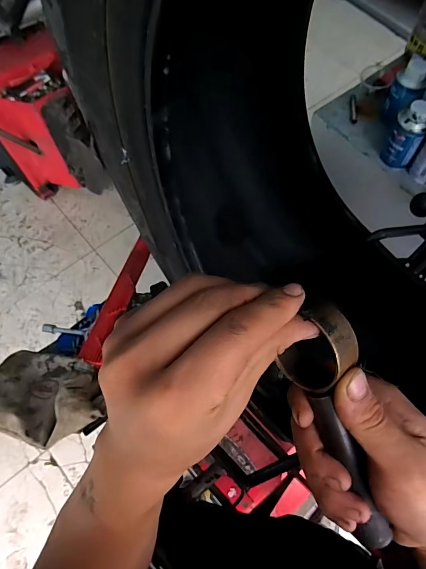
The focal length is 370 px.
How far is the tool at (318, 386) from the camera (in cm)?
20.8
